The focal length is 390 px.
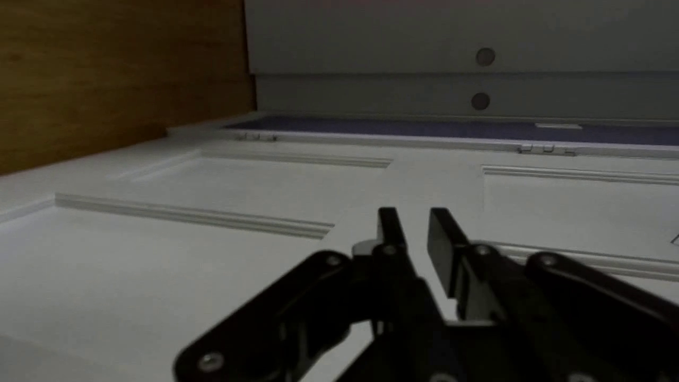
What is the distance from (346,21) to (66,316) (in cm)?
132.1

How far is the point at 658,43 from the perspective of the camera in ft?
3.83

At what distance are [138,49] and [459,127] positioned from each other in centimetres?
98.4

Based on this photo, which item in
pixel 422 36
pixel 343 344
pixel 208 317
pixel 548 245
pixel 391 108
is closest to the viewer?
pixel 343 344

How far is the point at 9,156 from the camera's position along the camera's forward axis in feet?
2.68

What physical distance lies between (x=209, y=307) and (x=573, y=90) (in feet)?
4.38

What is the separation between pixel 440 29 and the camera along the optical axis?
1334mm

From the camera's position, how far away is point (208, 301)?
15.13 inches

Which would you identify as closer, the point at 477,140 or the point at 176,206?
the point at 176,206

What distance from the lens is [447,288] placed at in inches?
5.67

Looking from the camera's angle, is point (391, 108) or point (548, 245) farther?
point (391, 108)

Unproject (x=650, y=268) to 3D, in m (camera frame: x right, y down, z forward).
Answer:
(0.332, 0.082, 0.419)

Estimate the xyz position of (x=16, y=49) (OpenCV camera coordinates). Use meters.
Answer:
(-0.677, -0.297, 0.809)

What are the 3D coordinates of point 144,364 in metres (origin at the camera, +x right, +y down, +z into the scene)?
(-0.155, 0.135, 0.304)

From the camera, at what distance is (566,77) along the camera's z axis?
4.161 ft

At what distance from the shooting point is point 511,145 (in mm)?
911

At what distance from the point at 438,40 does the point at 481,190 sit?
0.88 m

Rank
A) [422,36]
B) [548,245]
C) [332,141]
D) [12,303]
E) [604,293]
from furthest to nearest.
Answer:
[422,36] → [332,141] → [548,245] → [12,303] → [604,293]

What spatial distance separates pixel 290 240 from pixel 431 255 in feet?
1.19

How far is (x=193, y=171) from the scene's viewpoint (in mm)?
862

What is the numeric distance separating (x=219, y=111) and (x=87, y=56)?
529 millimetres

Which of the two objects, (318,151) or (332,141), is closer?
(318,151)

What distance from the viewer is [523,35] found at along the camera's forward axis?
1.27 m
